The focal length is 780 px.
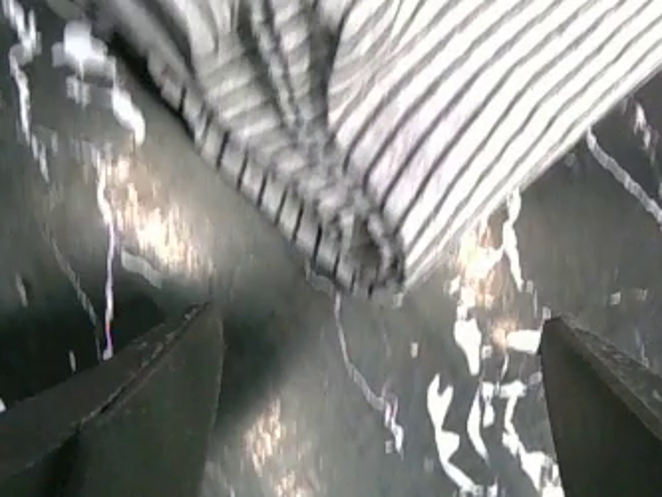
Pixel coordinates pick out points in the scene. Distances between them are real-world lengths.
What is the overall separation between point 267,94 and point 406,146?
0.03 metres

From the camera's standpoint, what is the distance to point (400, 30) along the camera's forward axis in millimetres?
171

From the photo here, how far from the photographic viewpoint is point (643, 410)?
0.305 feet

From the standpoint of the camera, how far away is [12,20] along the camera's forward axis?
0.16 meters

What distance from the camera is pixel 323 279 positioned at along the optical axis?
0.19 meters

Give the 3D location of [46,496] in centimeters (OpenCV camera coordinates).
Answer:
(-2.7, 2.3, 7.6)

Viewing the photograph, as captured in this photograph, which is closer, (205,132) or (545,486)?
(205,132)

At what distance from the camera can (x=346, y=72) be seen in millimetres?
166

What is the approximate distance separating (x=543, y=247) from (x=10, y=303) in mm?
139

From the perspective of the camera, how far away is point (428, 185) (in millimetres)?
176

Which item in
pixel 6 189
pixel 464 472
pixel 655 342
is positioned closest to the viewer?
pixel 6 189

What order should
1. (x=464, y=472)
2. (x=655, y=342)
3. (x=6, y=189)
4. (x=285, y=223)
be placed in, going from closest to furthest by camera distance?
(x=6, y=189)
(x=285, y=223)
(x=464, y=472)
(x=655, y=342)

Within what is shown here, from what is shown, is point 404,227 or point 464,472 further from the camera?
point 464,472

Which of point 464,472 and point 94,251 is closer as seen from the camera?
point 94,251

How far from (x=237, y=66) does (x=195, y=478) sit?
0.09 meters

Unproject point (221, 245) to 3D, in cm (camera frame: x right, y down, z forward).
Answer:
(-2.5, -0.1, 18.2)

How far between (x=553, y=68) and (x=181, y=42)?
97mm

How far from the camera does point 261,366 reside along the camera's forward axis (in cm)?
18.7

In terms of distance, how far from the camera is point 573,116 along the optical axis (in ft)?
0.66

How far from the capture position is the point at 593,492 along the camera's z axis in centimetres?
11.3

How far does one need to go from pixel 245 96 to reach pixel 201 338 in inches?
2.41

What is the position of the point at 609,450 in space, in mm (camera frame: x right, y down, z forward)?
(39, 28, 105)

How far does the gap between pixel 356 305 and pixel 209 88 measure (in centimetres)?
6.6
